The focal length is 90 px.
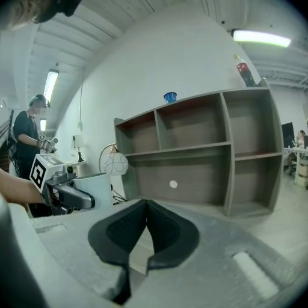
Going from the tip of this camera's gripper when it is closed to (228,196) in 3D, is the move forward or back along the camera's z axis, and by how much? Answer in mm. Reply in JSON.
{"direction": "forward", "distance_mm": 235}

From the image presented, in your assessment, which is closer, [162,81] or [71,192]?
[71,192]

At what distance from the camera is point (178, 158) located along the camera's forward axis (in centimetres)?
53.1

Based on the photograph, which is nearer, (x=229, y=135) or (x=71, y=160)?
(x=229, y=135)

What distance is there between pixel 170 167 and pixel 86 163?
1250 mm

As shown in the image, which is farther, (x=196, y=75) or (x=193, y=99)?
(x=196, y=75)

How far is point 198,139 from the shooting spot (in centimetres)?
47.4

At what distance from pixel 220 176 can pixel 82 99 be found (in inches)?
76.93

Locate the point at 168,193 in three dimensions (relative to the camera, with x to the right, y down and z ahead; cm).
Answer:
(10.2, 26.7, 58.6)

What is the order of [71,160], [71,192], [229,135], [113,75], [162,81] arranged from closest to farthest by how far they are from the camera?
[71,192] < [229,135] < [162,81] < [113,75] < [71,160]

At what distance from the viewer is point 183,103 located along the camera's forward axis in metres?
0.40

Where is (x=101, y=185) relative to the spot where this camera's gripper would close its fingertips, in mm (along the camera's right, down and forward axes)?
(-89, 10, 52)

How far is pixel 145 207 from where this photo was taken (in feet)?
0.33

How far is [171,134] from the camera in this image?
1.773 ft

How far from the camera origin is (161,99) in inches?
21.67

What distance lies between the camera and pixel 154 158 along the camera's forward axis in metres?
0.60

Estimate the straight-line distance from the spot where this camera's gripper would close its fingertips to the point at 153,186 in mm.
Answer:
561

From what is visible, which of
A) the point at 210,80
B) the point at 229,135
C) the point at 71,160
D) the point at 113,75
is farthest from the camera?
the point at 71,160

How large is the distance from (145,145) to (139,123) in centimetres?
16.6

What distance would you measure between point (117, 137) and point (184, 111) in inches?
18.18

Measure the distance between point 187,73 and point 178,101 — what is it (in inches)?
11.63

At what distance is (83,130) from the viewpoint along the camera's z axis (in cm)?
111.2

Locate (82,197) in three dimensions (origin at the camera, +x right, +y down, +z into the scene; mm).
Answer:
(-120, 75, 119)

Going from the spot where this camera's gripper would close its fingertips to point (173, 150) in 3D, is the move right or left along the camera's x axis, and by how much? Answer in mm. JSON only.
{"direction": "right", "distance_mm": 104}

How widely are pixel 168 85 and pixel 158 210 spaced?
2.218ft

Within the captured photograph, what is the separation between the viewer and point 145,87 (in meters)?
0.59

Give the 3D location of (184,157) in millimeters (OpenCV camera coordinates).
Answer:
(175, 19, 512)
